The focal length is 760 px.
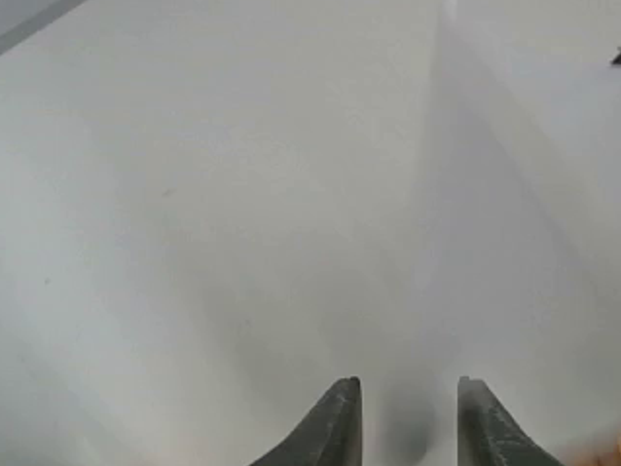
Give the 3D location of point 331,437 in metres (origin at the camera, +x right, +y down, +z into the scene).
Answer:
(0.003, 0.030, 0.108)

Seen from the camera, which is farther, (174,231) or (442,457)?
(174,231)

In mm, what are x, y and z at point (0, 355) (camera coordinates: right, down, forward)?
(-214, 87, 559)

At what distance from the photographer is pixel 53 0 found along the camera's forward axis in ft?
2.12

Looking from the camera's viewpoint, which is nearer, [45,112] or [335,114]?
[335,114]

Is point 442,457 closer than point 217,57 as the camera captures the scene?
Yes

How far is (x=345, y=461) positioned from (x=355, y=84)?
0.48m

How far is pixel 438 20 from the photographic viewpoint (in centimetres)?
57.2

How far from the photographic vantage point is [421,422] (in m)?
0.49

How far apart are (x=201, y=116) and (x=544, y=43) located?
0.842 ft

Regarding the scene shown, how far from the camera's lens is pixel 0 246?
1.920ft

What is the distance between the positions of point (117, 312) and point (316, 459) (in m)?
0.47

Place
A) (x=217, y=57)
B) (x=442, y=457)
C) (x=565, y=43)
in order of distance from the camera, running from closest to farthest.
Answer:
(x=442, y=457) → (x=565, y=43) → (x=217, y=57)

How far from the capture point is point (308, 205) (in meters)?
0.55

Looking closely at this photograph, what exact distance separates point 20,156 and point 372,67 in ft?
0.89

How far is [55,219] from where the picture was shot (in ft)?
1.91

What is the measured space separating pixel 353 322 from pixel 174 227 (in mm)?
148

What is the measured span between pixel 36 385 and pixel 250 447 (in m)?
0.16

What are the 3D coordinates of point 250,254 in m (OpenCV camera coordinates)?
(-0.041, 0.016, 0.545)

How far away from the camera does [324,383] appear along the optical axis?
507 mm

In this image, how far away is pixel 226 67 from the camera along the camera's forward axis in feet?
1.95

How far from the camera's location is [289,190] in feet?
1.82

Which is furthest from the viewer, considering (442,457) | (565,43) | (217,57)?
(217,57)
